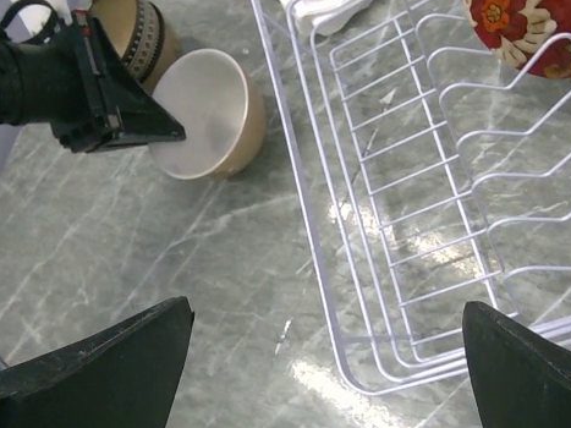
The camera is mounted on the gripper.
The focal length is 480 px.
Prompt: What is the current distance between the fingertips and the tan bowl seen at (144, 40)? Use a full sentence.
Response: The gap between the jaw tips and the tan bowl seen at (144, 40) is about 405mm.

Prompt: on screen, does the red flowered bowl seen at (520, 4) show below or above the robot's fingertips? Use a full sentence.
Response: In the frame, the red flowered bowl seen at (520, 4) is above the robot's fingertips.

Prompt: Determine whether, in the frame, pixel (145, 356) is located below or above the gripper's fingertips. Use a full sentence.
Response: In the frame, pixel (145, 356) is below the gripper's fingertips.

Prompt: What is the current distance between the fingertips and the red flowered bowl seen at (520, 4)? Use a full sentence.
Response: The gap between the jaw tips and the red flowered bowl seen at (520, 4) is about 226mm.

